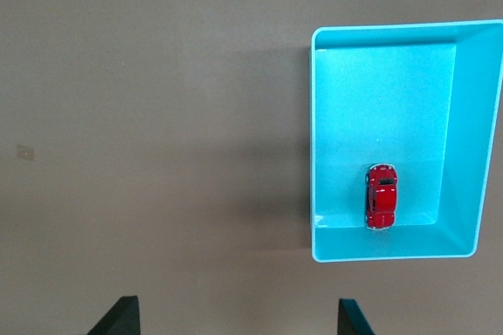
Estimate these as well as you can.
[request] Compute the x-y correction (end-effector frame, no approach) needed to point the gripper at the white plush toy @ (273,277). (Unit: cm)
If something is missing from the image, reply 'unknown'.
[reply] unknown
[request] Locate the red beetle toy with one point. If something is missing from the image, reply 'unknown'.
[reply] (382,194)
